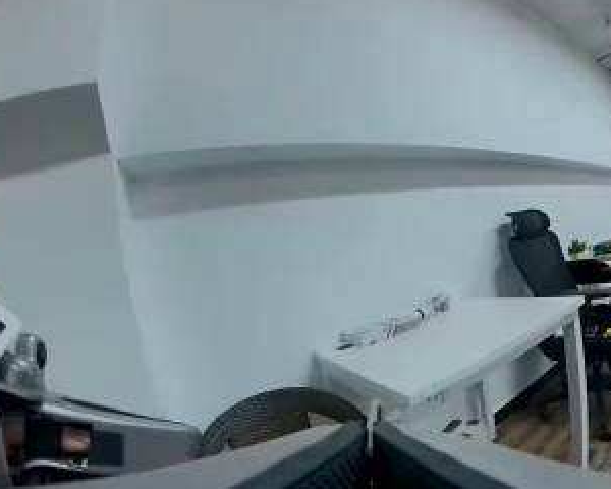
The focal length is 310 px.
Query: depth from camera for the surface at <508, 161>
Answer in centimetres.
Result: 166.2cm
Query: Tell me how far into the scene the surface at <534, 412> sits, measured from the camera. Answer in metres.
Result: 1.247m
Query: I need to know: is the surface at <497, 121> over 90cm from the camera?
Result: yep
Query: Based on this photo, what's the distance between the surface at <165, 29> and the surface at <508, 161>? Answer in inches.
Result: 75.4in
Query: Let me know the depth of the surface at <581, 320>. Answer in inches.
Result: 49.8in
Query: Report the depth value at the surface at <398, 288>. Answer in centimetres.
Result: 126.8cm
